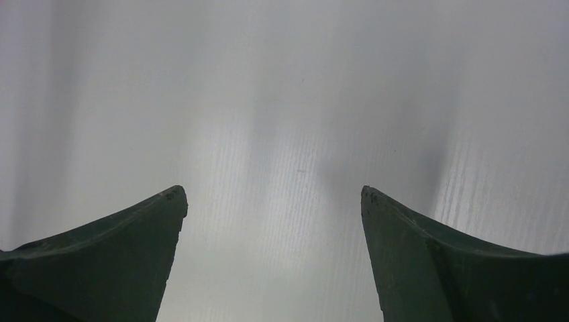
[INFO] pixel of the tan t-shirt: tan t-shirt not visible
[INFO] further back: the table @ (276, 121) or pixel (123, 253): the table @ (276, 121)
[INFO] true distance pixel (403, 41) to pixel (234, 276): 0.242 m
